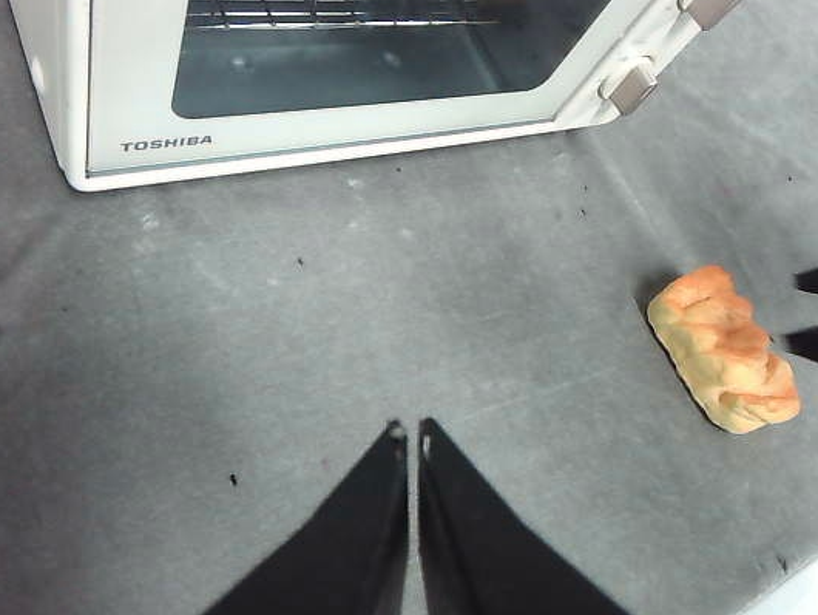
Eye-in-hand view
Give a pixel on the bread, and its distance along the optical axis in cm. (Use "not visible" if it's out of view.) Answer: column 724, row 346, 43.3 centimeters
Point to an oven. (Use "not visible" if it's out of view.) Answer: column 372, row 42
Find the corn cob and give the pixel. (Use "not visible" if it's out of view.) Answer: not visible
